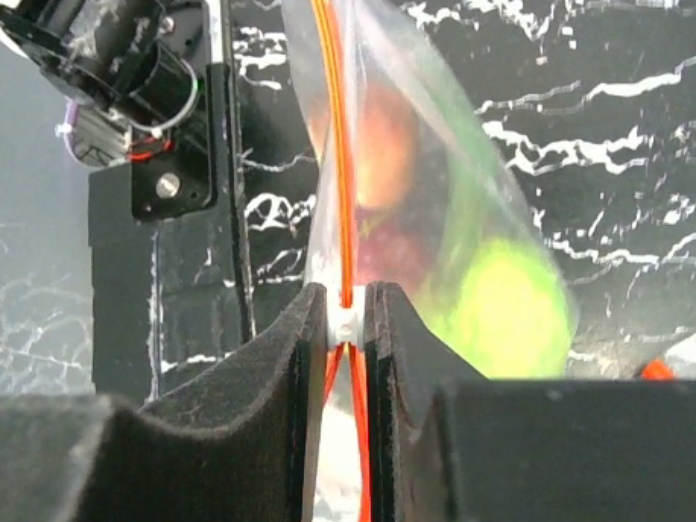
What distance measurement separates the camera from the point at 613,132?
0.377 metres

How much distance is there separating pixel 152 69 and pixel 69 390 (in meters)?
0.242

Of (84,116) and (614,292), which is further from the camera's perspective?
(84,116)

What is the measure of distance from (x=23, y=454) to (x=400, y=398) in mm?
49

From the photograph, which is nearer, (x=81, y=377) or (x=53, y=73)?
(x=53, y=73)

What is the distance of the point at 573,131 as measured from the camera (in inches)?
15.17

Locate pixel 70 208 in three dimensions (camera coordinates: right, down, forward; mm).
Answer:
(-226, -43, 496)

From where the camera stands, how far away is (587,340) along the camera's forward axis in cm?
35.4

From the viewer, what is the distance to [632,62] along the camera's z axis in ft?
1.259

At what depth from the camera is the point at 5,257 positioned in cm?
50.5

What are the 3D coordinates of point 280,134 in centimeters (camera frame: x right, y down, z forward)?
(-5.1, -9.7, 45.3)

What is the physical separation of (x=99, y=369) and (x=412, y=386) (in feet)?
1.379

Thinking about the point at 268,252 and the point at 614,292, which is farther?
the point at 268,252

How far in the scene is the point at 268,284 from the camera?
0.426 metres

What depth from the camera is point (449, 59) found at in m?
0.425

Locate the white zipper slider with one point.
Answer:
(347, 322)

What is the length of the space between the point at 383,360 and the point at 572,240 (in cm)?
30.8

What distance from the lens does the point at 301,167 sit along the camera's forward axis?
441 mm
